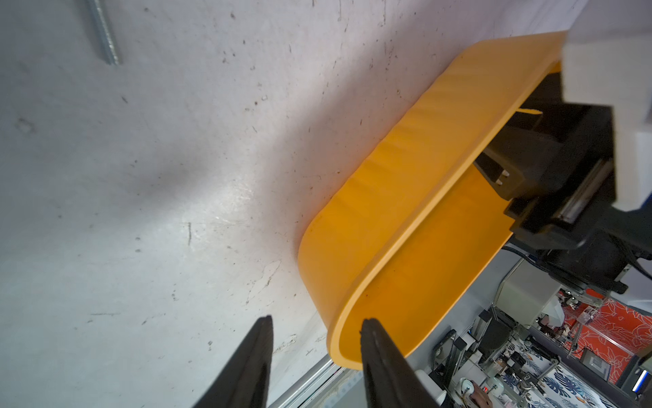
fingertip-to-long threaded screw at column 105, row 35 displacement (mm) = left: 69, up: 99 and forward: 26
